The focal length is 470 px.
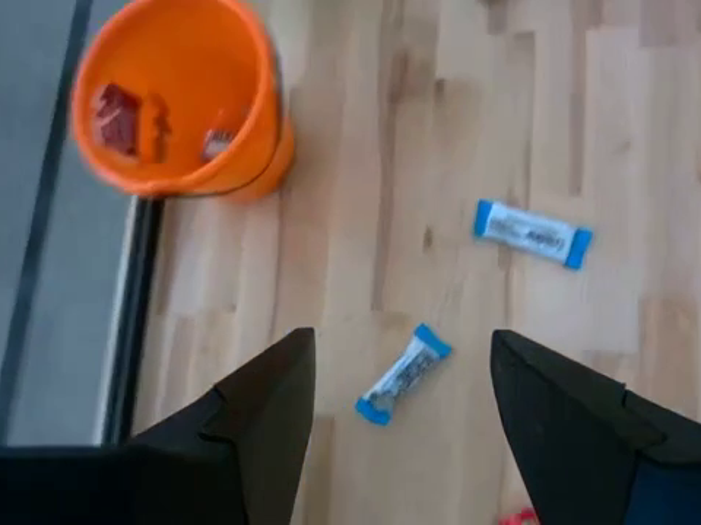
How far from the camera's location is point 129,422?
0.465 metres

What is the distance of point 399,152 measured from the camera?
17.39 inches

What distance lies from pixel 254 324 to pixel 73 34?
5.799 feet

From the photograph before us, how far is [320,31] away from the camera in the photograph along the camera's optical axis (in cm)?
48.2

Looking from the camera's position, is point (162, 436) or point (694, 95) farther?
point (694, 95)

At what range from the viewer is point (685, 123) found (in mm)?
382

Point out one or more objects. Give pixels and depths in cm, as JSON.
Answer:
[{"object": "orange basket", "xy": [175, 94], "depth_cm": 44.5}, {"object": "blue bar", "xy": [402, 374], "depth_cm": 39.2}]

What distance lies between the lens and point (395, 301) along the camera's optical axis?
1.382ft

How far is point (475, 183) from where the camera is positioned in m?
0.419

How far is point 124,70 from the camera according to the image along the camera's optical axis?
0.403 m

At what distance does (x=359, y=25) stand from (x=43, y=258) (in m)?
1.533

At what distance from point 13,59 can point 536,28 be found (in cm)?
200.9

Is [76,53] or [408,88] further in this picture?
[76,53]

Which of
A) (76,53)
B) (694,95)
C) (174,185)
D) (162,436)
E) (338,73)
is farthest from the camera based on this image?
(76,53)

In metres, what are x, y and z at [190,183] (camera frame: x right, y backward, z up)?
(-0.113, -0.337, 0.056)

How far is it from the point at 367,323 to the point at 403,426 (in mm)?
94

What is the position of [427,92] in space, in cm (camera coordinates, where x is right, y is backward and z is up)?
(7.2, -44.3, 16.0)

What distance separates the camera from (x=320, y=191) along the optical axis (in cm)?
45.6
